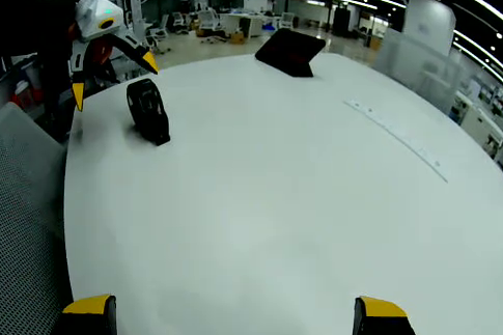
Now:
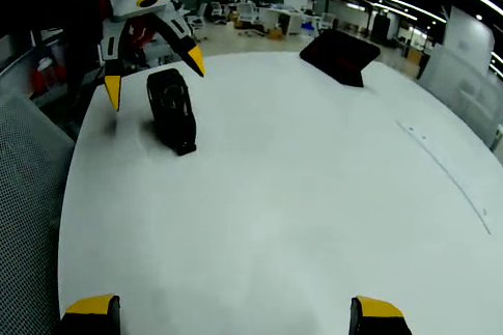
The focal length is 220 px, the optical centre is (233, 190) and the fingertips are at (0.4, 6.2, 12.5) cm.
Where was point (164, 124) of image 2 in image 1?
[143, 123]
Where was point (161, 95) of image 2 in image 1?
[140, 99]
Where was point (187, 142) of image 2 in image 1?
[163, 134]
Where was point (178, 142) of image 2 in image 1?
[156, 136]
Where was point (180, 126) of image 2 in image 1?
[157, 122]
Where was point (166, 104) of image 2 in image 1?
[145, 105]
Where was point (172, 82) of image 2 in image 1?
[147, 88]
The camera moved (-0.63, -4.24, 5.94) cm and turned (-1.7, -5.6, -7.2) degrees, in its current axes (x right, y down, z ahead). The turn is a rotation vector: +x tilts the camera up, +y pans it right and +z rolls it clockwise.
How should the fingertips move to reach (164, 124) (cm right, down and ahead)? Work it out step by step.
Same point in image 1: (143, 123)
Lens distortion: too large to triangulate
Depth ≈ 24.4 cm
Right of the camera ≈ -8.2 cm
Down from the camera ≈ -7.8 cm
From the fingertips = (right, down, depth) - fingertips = (-8.2, -7.8, 24.4) - (0.4, 6.2, 12.5) = (-8.6, -14.0, 11.9) cm
Is that point where the fingertips would close? no
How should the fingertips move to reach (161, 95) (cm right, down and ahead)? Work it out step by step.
Same point in image 1: (140, 99)
Lens distortion: too large to triangulate
Depth ≈ 23.0 cm
Right of the camera ≈ -8.5 cm
Down from the camera ≈ -11.0 cm
From the fingertips = (right, down, depth) - fingertips = (-8.5, -11.0, 23.0) - (0.4, 6.2, 12.5) = (-8.9, -17.2, 10.5) cm
Is that point where the fingertips would close? no
